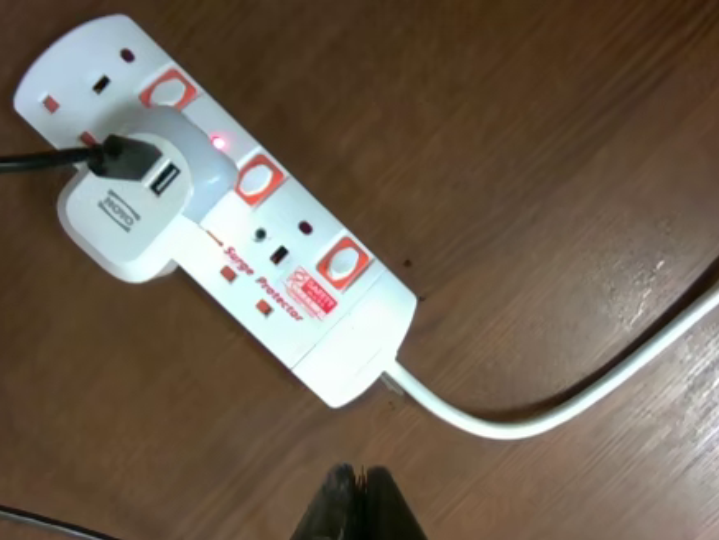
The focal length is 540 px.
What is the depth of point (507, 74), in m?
0.267
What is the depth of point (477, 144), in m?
0.268
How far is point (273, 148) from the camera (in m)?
0.267
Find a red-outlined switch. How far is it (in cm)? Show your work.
Pixel: (341, 265)
Endpoints: (327, 280), (360, 247)
Apparent span = √((360 − 327)² + (280 − 247)²) = 47 px
True span ≈ 2.1 cm
Distance from the camera = focal length × true span ÷ apparent span = 540 × 2.1 ÷ 47 = 24.1 cm
